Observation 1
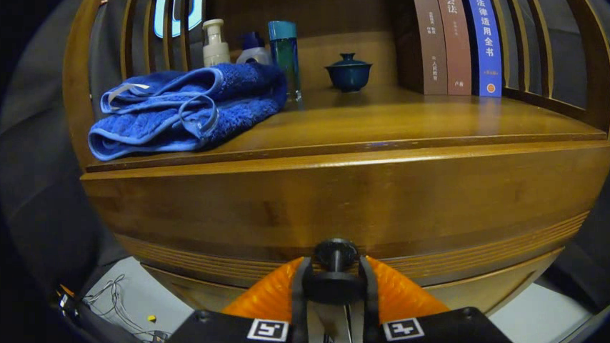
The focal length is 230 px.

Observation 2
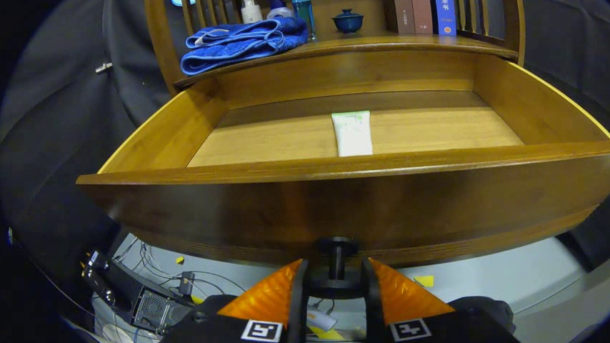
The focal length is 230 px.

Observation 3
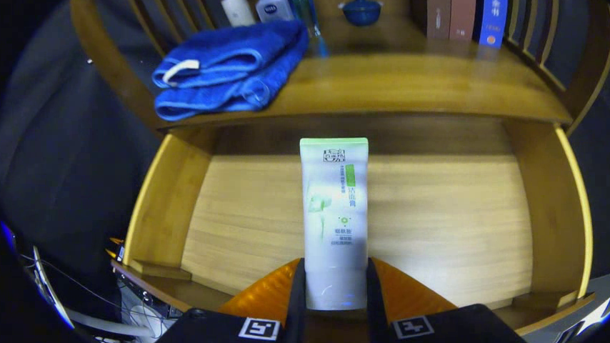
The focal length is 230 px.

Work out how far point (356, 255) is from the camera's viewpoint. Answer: 123 mm
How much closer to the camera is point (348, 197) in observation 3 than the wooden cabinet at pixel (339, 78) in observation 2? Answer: 247 mm
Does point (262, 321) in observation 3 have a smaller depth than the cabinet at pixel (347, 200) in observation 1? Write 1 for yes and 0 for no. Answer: 1
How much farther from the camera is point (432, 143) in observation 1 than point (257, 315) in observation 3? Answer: 26 mm
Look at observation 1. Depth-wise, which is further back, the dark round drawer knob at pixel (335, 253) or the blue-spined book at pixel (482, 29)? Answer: the blue-spined book
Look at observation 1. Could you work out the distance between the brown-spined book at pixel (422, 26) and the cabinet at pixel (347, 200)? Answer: 271 mm
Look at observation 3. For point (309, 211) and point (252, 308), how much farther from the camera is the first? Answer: 47 mm
